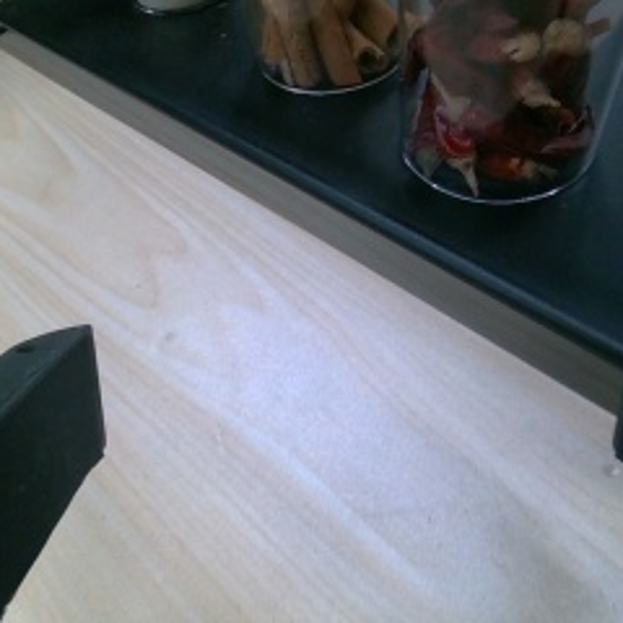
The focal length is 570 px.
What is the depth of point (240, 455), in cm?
15.4
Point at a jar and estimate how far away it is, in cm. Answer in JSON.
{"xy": [512, 61], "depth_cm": 14.4}
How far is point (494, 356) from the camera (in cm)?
16.0
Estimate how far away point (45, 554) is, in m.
0.146
